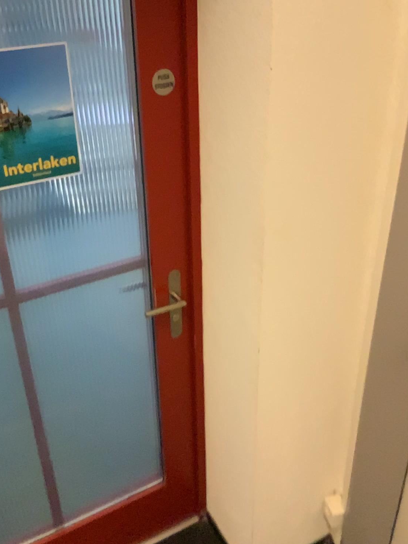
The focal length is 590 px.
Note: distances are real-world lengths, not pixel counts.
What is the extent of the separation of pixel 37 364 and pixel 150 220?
51 centimetres

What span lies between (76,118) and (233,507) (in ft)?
4.34

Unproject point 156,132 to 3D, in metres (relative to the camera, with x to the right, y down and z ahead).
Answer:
(-0.12, -0.34, 1.43)

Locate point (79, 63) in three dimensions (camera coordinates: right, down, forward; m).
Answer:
(-0.27, -0.46, 1.28)

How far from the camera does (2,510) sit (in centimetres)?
228

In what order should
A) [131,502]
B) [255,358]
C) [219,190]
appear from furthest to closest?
[131,502]
[255,358]
[219,190]

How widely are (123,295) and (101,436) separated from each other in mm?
476

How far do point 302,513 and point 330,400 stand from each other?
0.47m

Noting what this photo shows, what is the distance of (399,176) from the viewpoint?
1.29 m

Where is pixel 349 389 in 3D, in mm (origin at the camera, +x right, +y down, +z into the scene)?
(423, 340, 1745)

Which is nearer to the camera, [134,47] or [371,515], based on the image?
[134,47]

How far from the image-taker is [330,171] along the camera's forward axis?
1.34 meters

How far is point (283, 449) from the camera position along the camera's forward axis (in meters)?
1.74

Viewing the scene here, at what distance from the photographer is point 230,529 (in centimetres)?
201

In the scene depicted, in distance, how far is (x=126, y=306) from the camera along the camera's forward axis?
168 cm

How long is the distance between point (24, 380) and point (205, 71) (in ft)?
3.18

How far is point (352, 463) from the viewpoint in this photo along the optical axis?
176 centimetres

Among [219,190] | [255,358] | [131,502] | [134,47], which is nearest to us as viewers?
[134,47]

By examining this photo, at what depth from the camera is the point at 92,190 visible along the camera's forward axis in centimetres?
275

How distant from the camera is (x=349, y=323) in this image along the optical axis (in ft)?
5.34

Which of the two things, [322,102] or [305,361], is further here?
[305,361]

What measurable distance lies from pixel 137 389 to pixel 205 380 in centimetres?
22

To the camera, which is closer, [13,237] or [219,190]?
[219,190]
